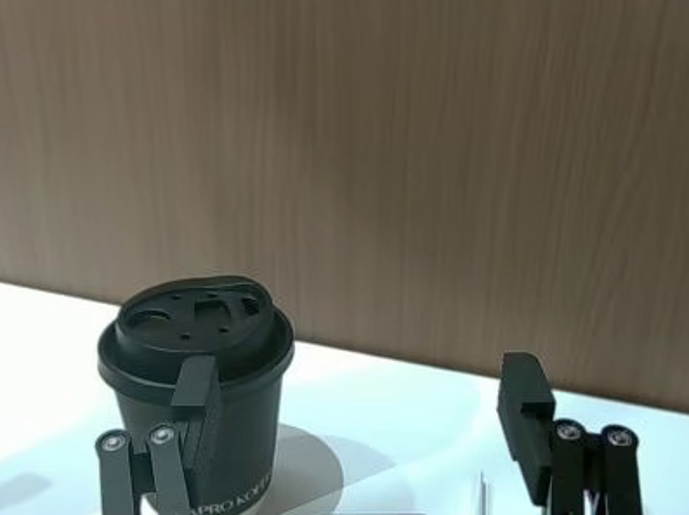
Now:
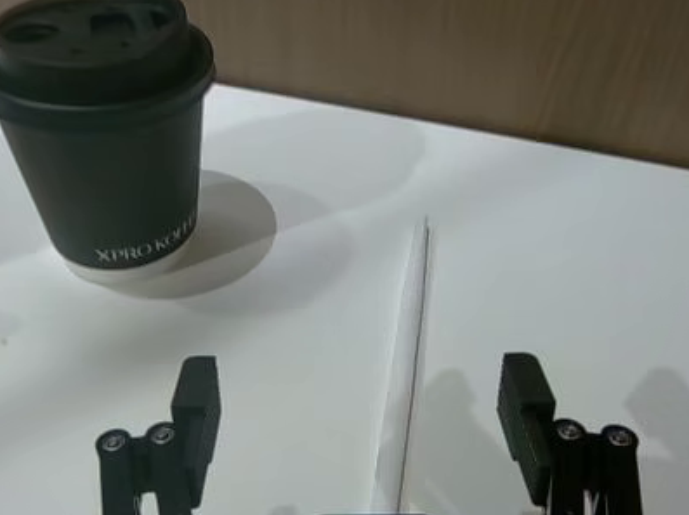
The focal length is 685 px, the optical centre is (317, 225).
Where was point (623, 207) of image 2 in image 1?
[672, 461]
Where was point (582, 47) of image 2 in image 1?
[614, 311]
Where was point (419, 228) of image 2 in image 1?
[475, 482]
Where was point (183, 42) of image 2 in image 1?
[269, 327]
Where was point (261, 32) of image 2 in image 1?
[327, 296]
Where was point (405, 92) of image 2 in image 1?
[457, 349]
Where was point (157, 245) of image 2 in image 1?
[237, 501]
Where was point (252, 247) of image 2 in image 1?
[321, 500]
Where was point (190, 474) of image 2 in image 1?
on the gripper
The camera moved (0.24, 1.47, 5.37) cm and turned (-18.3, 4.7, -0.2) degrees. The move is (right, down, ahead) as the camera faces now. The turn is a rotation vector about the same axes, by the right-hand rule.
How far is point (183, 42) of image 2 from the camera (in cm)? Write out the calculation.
Same point in image 1: (269, 327)
Lens distortion: small
Corrected for the turn = (269, 327) rotated by (18.3, -4.7, 0.2) degrees = (211, 106)
Disparity in y = 106 - 42 = 64 px
Pixels from centre = 106 - 225 = -119 px
Depth = (focal length * move down - pixels from centre * move ahead) / disparity = (685 * 1.47 - (-119) * 5.37) / 64 = (1006.95 - (-639.03)) / 64 = 1645.98 / 64 = 25.7 cm
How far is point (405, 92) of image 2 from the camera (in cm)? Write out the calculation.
Same point in image 1: (457, 349)
Lens distortion: small
Corrected for the turn = (457, 349) rotated by (18.3, -4.7, 0.2) degrees = (398, 128)
Disparity in y = 128 - 92 = 36 px
Pixels from centre = 128 - 225 = -97 px
Depth = (focal length * move down - pixels from centre * move ahead) / disparity = (685 * 1.47 - (-97) * 5.37) / 36 = (1006.95 - (-520.89)) / 36 = 1527.84 / 36 = 42.4 cm
